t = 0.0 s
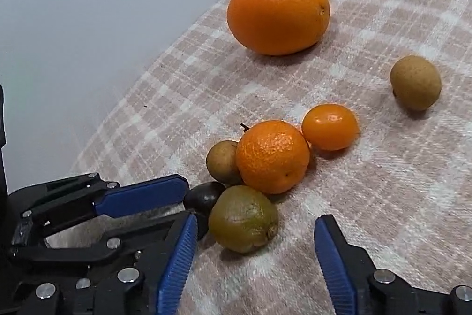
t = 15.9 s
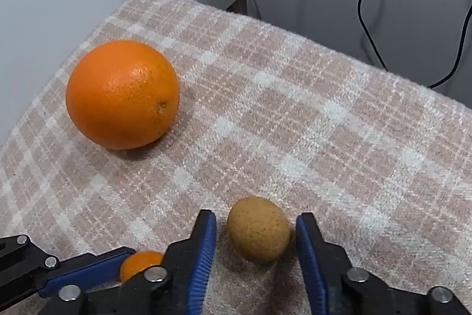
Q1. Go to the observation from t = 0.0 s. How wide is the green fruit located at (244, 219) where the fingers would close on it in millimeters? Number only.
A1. 32

